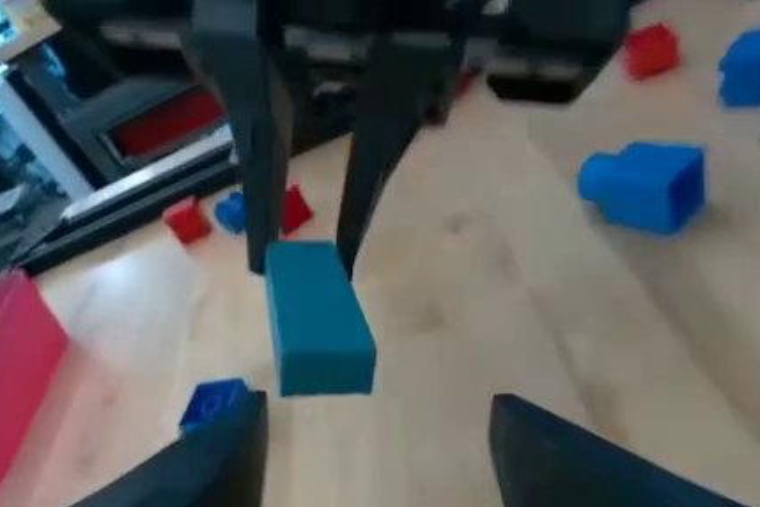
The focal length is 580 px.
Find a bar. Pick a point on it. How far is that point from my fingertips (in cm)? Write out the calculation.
Where the fingertips would meet: at (385, 425), depth ≈ 11.0 cm
Bar: at (319, 319), depth ≈ 15.1 cm
Forward = object depth − fingertip depth = 15.1 − 11.0 = 4.1 cm
Right of the fingertips ≈ -1.3 cm
Down from the fingertips ≈ -2.0 cm
Distance = √(forward² + right² + down²) = √(4.1² + (-1.3)² + (-2.0)²) = 4.7 cm
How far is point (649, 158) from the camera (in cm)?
28.7
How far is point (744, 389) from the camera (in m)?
0.217
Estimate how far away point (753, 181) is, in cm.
28.8
